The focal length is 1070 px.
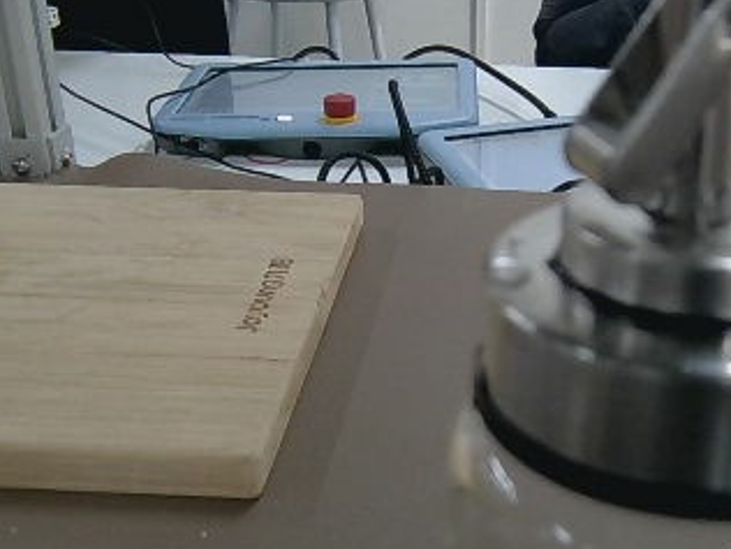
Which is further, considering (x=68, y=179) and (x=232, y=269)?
(x=68, y=179)

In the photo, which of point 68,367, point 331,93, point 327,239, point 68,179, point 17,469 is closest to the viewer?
point 17,469

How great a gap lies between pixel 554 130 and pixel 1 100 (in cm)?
49.1

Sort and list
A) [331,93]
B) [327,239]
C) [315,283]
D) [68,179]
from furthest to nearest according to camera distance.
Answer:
1. [331,93]
2. [68,179]
3. [327,239]
4. [315,283]

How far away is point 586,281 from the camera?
0.11 m

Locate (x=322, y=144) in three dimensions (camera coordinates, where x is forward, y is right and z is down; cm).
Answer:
(96.5, -3.7, -11.5)

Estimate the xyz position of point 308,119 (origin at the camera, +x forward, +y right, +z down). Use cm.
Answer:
(98.1, -5.0, -13.9)

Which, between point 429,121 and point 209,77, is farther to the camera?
point 209,77

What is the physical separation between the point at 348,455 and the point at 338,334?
90 mm

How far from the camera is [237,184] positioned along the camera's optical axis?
606mm

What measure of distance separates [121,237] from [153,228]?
0.02m

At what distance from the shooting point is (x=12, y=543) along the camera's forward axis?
33.7 centimetres

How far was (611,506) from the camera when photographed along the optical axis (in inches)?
4.30

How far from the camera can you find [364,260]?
52.3 cm

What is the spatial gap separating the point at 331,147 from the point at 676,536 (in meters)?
0.87

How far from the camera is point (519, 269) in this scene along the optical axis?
0.391 feet

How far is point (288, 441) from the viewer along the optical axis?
0.38 meters

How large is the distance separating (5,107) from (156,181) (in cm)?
9.1

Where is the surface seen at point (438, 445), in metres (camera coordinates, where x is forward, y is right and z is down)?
(0.377, 0.026, 0.061)

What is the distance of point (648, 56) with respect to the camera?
11.1 cm

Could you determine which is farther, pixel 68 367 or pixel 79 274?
pixel 79 274

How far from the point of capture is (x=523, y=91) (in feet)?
3.55

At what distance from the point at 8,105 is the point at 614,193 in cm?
55.4
